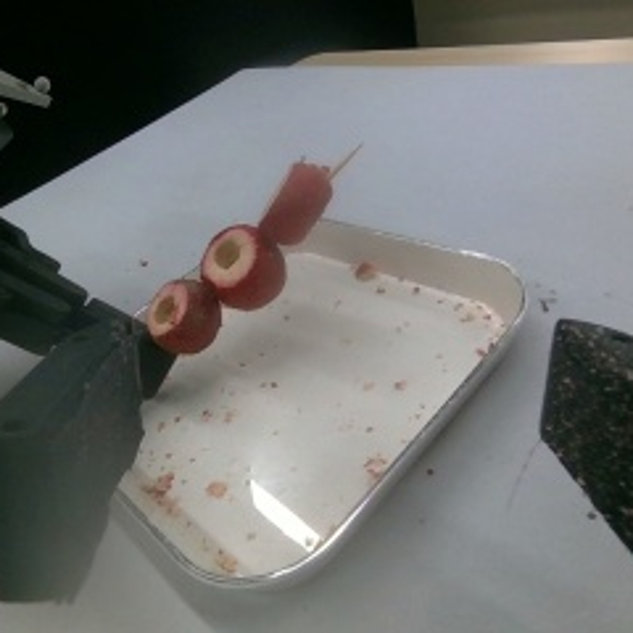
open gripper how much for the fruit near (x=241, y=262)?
29mm.
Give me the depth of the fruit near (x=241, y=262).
200mm.
